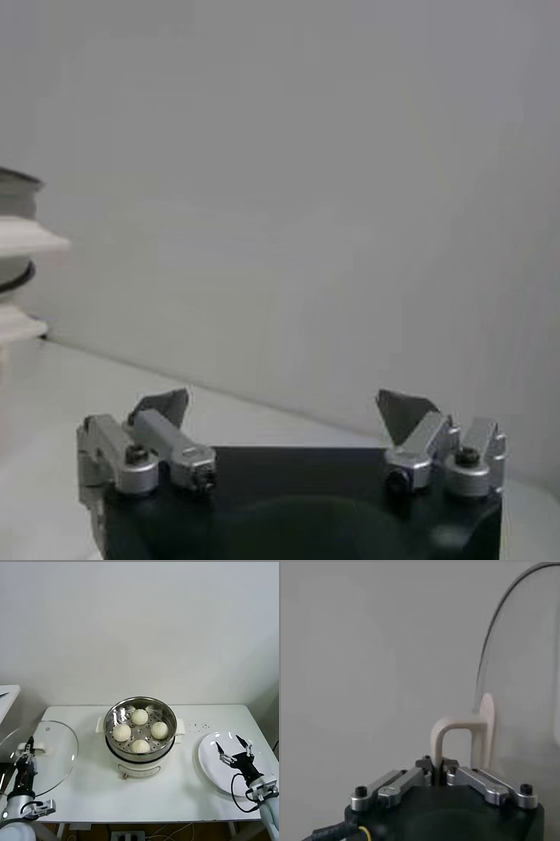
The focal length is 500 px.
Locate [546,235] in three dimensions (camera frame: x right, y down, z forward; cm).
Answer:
(27.5, -4.6, 52.3)

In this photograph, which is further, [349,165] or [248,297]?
[248,297]

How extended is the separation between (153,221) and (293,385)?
0.856ft

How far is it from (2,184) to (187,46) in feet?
1.11

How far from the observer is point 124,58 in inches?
22.89

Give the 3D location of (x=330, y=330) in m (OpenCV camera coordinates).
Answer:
(0.058, 0.059, 0.580)

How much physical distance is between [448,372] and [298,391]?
0.17 m

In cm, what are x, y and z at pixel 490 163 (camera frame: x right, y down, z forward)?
(21.7, -12.0, 52.2)

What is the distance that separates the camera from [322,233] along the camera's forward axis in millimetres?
564

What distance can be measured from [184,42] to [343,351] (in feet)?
1.32

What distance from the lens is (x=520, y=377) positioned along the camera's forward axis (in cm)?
55.0

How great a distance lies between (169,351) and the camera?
0.62m

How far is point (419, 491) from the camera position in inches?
5.86

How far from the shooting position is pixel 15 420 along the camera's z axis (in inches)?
17.84

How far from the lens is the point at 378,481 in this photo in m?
0.15

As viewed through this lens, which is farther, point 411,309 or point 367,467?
point 411,309

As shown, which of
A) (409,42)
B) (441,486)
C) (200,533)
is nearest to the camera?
(200,533)

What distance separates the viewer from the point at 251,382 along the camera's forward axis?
0.61 m

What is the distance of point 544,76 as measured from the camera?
1.647 feet

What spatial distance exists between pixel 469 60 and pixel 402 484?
0.49 m

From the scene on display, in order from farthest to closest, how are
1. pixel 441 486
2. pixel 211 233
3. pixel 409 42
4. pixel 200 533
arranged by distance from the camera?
1. pixel 211 233
2. pixel 409 42
3. pixel 441 486
4. pixel 200 533

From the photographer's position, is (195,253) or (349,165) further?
(195,253)

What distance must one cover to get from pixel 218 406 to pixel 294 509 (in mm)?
460
